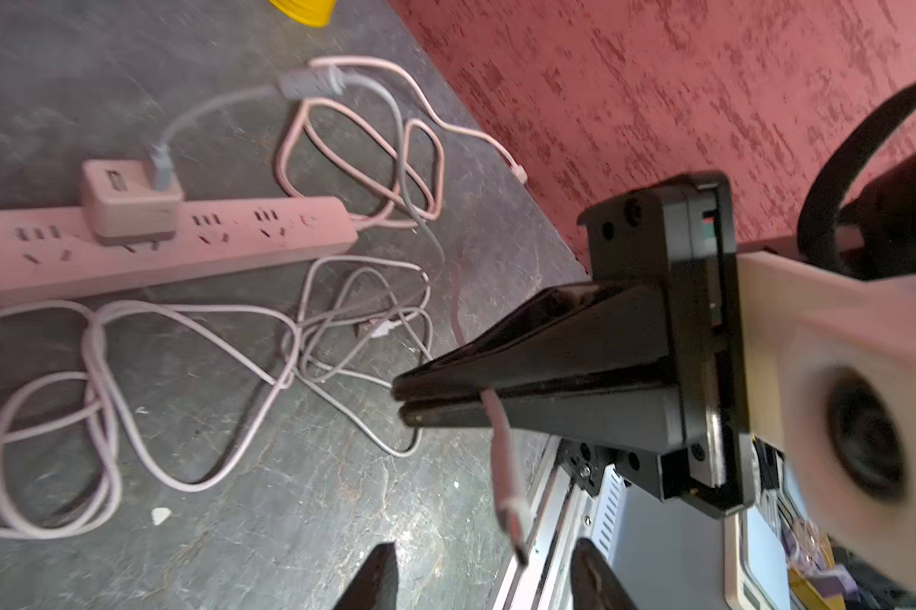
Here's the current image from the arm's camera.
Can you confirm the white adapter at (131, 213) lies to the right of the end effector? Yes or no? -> No
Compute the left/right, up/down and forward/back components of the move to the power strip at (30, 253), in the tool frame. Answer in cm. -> left: 24.6, up: 2.3 and forward: 15.3
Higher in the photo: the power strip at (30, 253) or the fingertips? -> The power strip at (30, 253)
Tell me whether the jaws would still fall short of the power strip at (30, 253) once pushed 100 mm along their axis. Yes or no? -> Yes
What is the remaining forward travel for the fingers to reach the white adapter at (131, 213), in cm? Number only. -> 17.0
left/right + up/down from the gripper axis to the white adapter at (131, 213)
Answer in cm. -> left: 19.8 and up: 3.9
